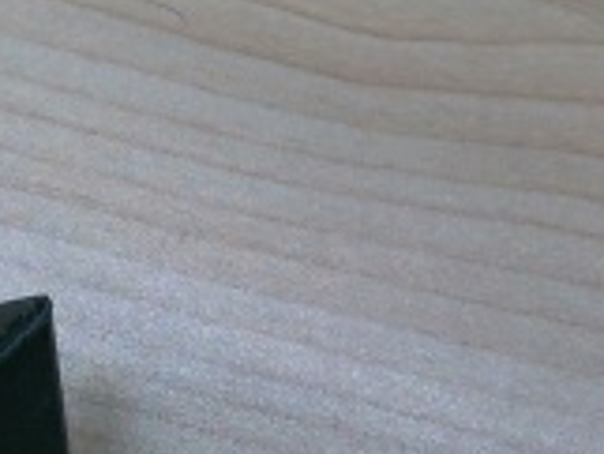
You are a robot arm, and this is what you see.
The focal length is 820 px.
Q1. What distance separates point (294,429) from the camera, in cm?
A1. 10.1 centimeters

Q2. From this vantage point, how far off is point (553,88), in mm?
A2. 121 millimeters

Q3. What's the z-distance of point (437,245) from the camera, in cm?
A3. 11.1 centimeters

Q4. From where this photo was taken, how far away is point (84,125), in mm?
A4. 120 millimeters

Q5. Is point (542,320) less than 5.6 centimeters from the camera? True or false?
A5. false

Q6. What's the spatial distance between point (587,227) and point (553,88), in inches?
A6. 0.9 inches

